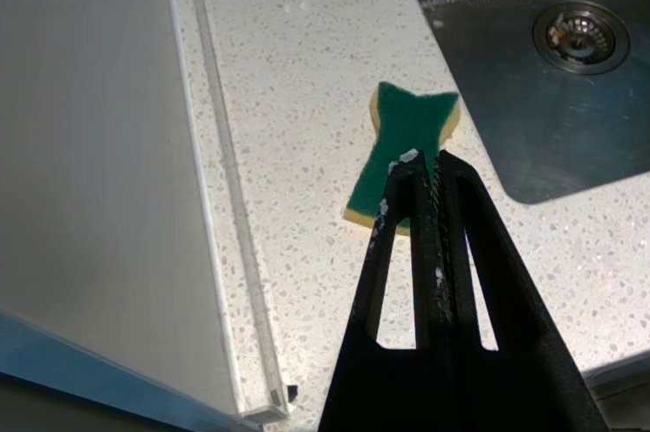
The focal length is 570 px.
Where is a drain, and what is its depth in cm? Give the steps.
Pixel: (580, 36)
Endpoints: (533, 37), (628, 37)
Size in pixels = 628 - 533 = 95 px
Physical size ≈ 11.8 cm
Distance = focal length × physical size / size in pixels = 570 × 11.8 / 95 = 70.8 cm
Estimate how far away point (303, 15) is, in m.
0.421
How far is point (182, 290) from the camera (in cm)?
21.8
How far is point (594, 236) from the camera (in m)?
0.333
